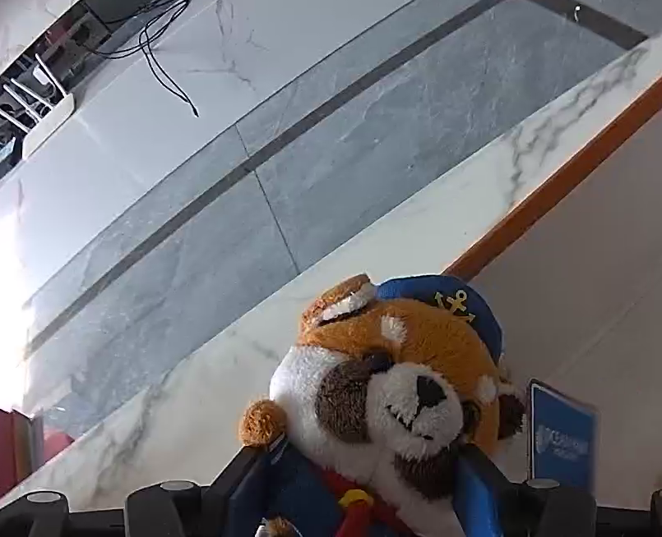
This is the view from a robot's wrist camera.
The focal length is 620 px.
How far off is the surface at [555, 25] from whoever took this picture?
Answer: around 3.7 feet
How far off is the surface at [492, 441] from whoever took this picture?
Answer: around 0.5 feet
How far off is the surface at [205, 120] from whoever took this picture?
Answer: around 5.0 feet
